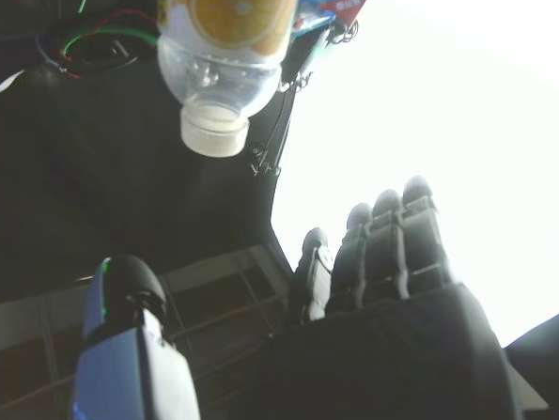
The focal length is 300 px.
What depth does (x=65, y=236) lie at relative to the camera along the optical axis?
769mm

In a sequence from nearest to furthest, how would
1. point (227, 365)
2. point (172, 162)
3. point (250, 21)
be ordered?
1. point (250, 21)
2. point (172, 162)
3. point (227, 365)

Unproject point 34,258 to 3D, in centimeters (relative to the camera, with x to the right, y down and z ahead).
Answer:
(-64.0, 12.7, 77.3)

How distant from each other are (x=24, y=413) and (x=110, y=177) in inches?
80.07

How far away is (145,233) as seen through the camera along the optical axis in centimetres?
86.2

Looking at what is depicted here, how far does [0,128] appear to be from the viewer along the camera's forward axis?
0.555 meters

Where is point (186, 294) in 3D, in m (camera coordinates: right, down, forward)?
(-0.723, 0.660, 2.316)

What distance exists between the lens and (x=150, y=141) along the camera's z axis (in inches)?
26.87

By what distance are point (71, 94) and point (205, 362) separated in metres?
1.949

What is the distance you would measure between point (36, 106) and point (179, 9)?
1.997 feet

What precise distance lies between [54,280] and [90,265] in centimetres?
10.4

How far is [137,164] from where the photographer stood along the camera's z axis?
0.711 m

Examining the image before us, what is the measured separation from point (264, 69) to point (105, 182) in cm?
70.0

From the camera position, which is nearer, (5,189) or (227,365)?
(5,189)

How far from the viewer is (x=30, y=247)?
2.455 ft

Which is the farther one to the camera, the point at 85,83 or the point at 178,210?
the point at 178,210

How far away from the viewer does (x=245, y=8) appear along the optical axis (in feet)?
0.383

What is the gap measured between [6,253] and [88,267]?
192 millimetres

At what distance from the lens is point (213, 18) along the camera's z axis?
11.7 centimetres

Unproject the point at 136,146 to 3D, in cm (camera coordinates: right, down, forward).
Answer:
(-32.1, -14.4, 67.9)

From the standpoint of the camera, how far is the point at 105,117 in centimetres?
61.4

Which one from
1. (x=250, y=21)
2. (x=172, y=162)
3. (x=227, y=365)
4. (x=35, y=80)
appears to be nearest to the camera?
(x=250, y=21)

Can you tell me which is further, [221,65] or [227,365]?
[227,365]
